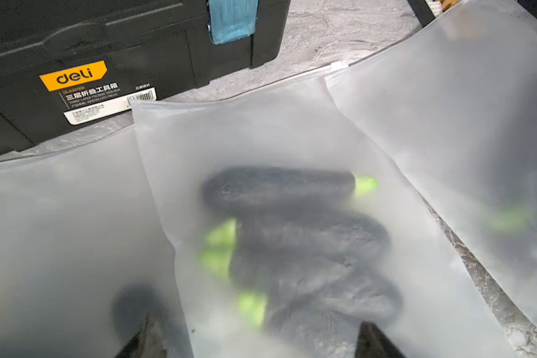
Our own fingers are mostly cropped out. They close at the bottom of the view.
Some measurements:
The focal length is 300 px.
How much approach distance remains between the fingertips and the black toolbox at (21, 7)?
15.7 centimetres
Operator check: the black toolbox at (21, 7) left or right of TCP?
left
